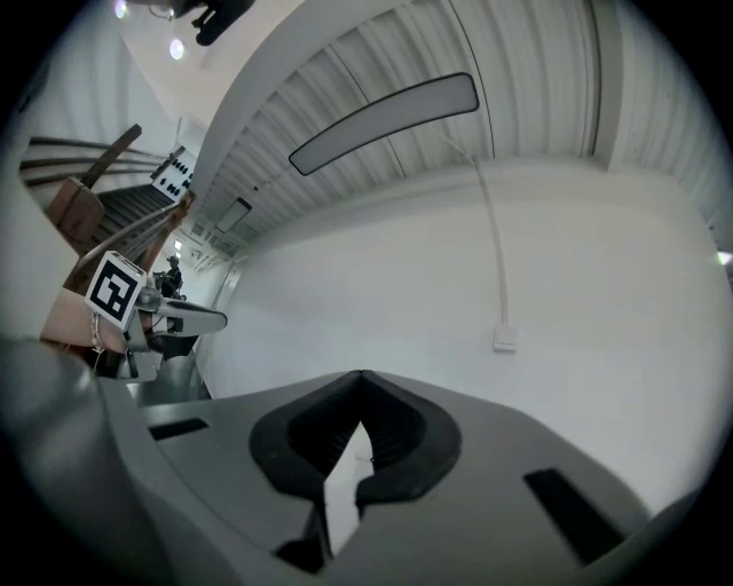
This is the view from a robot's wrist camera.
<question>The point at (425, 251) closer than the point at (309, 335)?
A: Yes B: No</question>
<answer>A</answer>
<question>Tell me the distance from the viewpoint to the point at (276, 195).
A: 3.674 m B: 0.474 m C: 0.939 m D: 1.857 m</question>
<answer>D</answer>
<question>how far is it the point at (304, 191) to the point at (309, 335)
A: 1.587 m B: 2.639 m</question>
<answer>A</answer>
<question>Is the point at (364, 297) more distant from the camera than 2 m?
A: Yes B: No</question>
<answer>B</answer>
